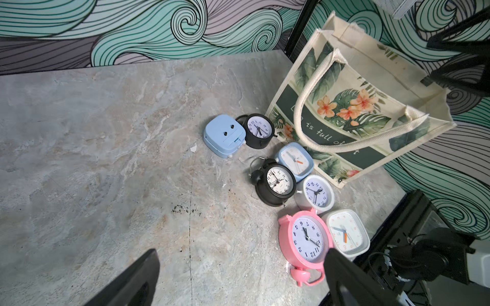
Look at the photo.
To hold on to the canvas bag seen at (370, 113) with a single half-width crop, which side should I cut away, left or right?
Answer:
left
If a lidar swept both from the same distance, which of the canvas bag seen at (370, 113) or the blue-rimmed alarm clock seen at (223, 131) would it hit with fewer beams?
Answer:
the blue-rimmed alarm clock
If the arm's fingers were set just wide enough for the blue-rimmed alarm clock seen at (223, 131), would they be too narrow for the canvas bag seen at (370, 113)?
Answer:
yes
